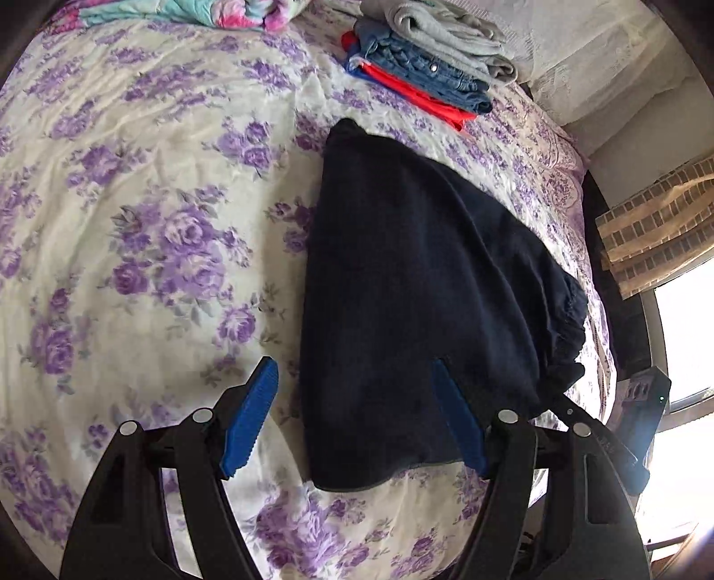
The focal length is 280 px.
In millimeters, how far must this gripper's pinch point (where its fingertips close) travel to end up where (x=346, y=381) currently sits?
9

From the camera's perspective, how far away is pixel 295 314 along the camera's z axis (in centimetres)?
15.0

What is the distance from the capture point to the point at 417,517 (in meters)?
0.14

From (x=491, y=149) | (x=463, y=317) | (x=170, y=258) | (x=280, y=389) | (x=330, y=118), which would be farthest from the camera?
(x=491, y=149)

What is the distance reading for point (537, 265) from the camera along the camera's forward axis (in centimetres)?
19.8

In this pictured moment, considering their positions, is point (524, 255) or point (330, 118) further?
point (330, 118)

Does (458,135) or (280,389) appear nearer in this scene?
(280,389)

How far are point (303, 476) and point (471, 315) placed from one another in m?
0.14

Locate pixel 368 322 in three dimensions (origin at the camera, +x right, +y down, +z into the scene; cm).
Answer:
(0.7, 1.5, 14.0)

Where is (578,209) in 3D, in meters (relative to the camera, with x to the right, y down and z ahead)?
(0.747, -0.277, 0.659)

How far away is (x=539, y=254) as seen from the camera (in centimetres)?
19.9

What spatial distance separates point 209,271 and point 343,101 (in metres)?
0.24

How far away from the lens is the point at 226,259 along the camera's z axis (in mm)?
129

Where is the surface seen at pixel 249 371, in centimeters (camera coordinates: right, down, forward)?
(-5.1, 3.8, 12.2)

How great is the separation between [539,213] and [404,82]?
1.249 feet

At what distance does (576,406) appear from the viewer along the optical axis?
0.17 meters

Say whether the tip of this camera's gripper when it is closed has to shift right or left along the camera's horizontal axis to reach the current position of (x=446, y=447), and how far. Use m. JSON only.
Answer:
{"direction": "right", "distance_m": 0.054}

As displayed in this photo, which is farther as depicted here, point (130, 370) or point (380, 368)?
point (380, 368)

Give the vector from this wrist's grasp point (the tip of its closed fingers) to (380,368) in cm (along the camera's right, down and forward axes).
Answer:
(1.4, 0.4, 0.6)

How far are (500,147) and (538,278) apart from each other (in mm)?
454

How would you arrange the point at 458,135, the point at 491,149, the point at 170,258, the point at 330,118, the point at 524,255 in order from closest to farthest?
1. the point at 170,258
2. the point at 524,255
3. the point at 330,118
4. the point at 458,135
5. the point at 491,149

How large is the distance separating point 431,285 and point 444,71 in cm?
34.9

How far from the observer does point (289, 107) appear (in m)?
0.19

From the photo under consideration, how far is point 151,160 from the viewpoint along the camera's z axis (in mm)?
115

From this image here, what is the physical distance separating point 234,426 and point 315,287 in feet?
0.29

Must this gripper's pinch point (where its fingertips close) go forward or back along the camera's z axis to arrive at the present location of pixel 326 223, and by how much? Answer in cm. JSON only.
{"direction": "forward", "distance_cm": 2.3}

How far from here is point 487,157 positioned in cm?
38.6
